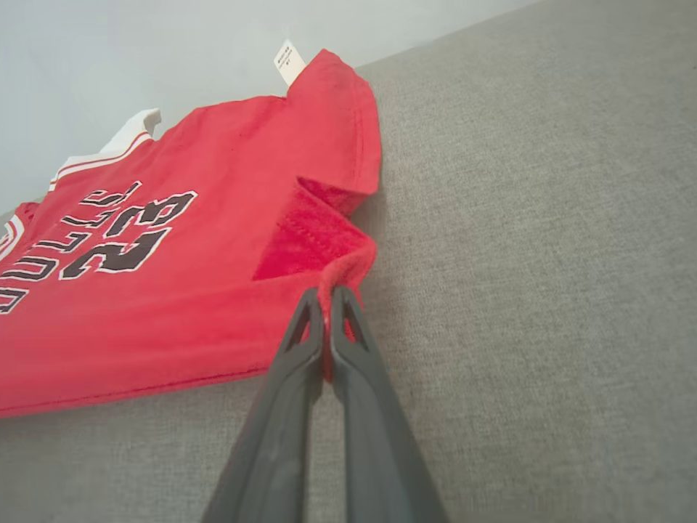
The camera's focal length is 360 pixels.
**The point at 228,41: less than 9 inches from camera? (yes/no)**
No

**The point at 619,455: less than 7 inches from camera? (yes/no)**
Yes

**The point at 569,87: less than 5 inches from camera? (yes/no)**
No

**The point at 500,303: less than 2.8 inches from camera? (yes/no)**
No

**The point at 494,173: less than 3.8 inches from camera? (yes/no)**
No

**The point at 682,181: less than 10 inches from camera? (yes/no)**
Yes

**For this image, determine the depth of the point at 58,495. (in inches)**
Looks like 6 inches.

**Estimate, in the real 3D scene, the distance from the point at 228,41 to the point at 494,173. (in inches)**
roughly 18 inches

